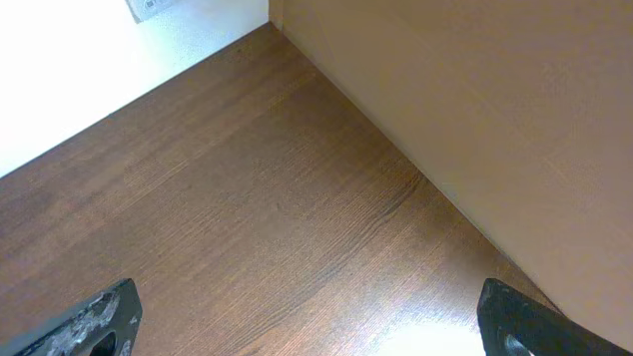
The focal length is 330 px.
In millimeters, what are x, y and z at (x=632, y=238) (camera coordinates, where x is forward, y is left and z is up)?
(355, -344, -66)

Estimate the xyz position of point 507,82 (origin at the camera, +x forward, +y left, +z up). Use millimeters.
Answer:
(353, -209, 105)

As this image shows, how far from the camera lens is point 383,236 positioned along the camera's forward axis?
507mm

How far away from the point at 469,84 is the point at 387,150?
7.60 inches

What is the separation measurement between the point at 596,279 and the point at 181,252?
558mm

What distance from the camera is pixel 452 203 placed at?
1.783 ft

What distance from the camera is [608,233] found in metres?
0.372

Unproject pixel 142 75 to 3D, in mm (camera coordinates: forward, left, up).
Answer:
(492, 268, 158)

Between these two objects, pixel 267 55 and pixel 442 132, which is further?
pixel 267 55

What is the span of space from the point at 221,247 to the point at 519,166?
413 mm

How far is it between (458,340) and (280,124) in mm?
431

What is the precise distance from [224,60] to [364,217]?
37.0 centimetres

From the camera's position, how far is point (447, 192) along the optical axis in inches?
21.23

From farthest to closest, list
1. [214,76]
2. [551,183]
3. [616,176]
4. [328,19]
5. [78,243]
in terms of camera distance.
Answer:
[214,76]
[328,19]
[78,243]
[551,183]
[616,176]

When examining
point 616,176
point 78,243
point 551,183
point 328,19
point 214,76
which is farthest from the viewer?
point 214,76

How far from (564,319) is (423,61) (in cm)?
40.3

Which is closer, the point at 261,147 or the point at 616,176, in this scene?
the point at 616,176

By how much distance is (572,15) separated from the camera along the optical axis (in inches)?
10.87

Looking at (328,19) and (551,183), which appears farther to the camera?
(328,19)

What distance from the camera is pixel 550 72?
1.034ft

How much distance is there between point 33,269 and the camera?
422mm

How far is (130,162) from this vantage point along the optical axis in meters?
0.489

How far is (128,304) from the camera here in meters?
0.084
